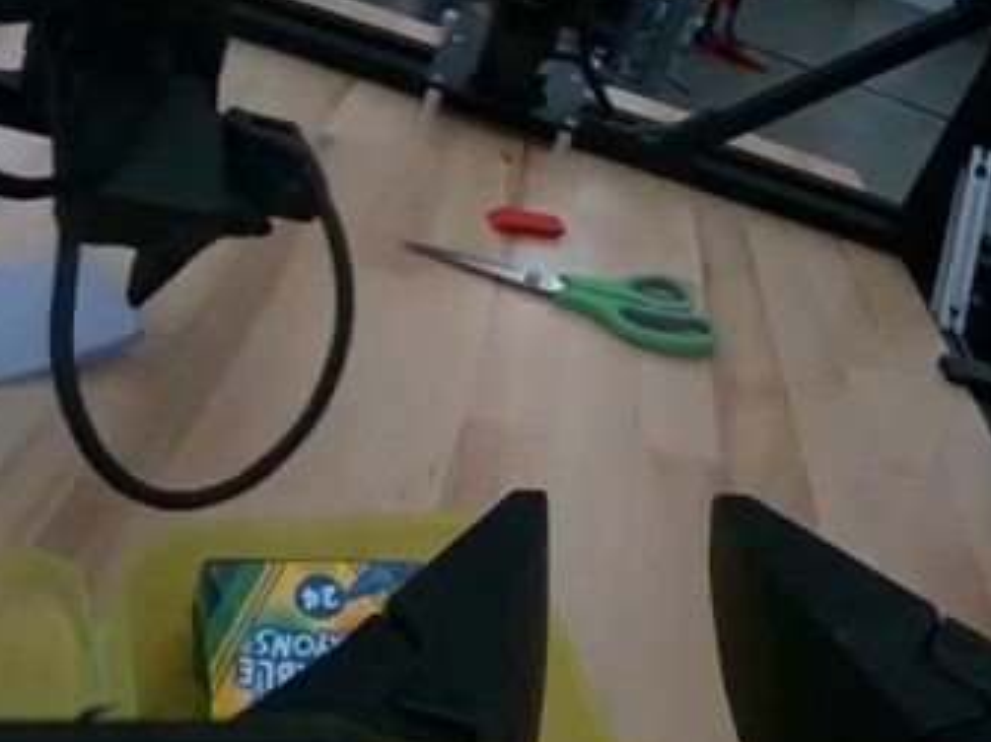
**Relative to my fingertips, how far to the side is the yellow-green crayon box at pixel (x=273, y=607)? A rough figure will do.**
About 97 mm to the left.

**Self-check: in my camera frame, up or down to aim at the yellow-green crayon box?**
Down, toward the yellow-green crayon box.

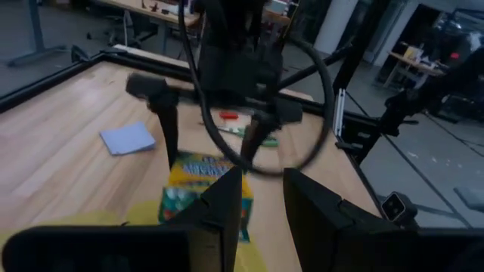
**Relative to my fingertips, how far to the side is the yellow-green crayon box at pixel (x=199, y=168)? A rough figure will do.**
About 53 mm to the left.

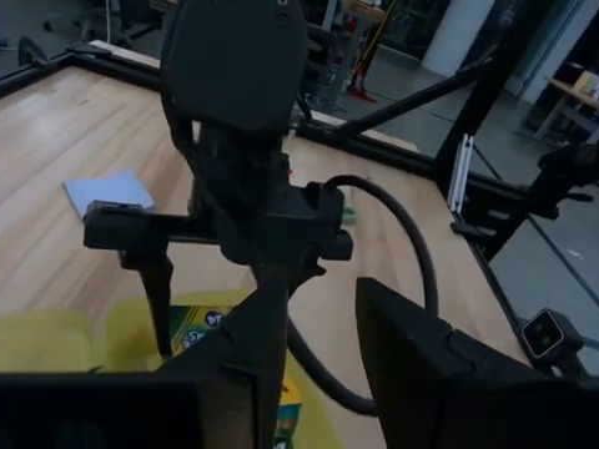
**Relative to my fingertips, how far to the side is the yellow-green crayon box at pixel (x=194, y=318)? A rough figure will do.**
About 85 mm to the left.

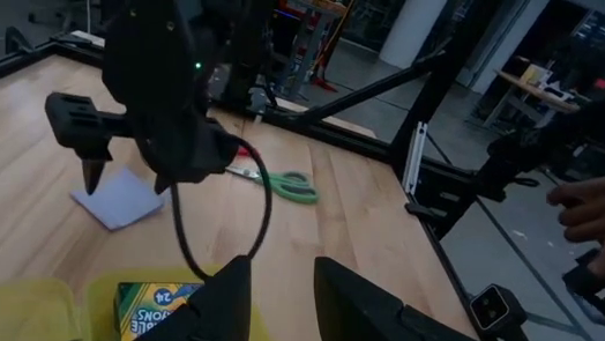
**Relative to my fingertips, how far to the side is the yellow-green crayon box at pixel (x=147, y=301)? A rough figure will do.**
About 94 mm to the left.

